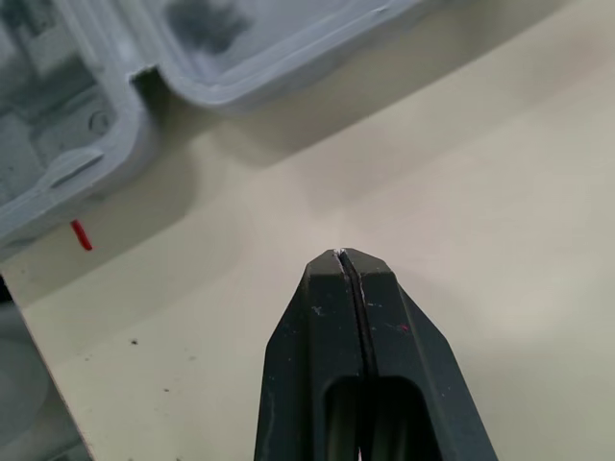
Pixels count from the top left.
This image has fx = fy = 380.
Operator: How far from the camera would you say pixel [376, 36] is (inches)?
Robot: approximately 3.9 inches
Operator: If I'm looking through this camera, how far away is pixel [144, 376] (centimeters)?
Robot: approximately 11.1 centimeters
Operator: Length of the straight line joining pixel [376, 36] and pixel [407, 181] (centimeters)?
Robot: approximately 4.0 centimeters
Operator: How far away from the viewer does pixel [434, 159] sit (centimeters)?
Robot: approximately 10.5 centimeters
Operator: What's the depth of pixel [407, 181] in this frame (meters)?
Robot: approximately 0.106 meters
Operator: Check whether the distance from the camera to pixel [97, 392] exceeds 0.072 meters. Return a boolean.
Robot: true
